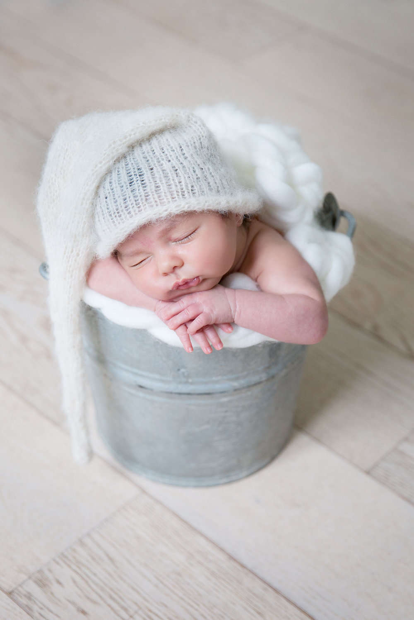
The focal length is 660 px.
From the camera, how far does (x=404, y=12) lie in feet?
6.96

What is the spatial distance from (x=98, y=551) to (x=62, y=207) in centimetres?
46

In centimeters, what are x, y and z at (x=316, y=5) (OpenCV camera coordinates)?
(35, -98, 214)

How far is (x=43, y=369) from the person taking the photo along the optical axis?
114cm

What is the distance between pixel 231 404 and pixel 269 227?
0.23m

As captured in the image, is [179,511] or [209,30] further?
[209,30]

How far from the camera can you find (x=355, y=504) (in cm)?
95

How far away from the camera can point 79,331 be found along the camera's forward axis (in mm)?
824

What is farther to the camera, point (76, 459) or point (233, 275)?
point (76, 459)

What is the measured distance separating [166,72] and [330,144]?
1.77ft

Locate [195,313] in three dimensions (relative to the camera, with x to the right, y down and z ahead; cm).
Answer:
(-1, 0, 72)

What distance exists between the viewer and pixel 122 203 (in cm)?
69

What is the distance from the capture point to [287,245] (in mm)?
814

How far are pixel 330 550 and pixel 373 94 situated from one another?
1305 mm

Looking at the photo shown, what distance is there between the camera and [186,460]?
934mm

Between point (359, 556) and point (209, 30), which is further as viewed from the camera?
point (209, 30)

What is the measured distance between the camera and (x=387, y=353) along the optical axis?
118 centimetres

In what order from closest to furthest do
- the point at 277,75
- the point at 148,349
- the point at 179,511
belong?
the point at 148,349, the point at 179,511, the point at 277,75

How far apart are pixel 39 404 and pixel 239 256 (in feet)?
1.52

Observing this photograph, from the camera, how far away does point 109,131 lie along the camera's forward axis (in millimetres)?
714

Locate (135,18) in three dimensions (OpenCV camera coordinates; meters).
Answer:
(-0.22, -0.90, 2.05)

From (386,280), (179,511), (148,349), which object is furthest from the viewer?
(386,280)

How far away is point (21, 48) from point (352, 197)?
3.61ft
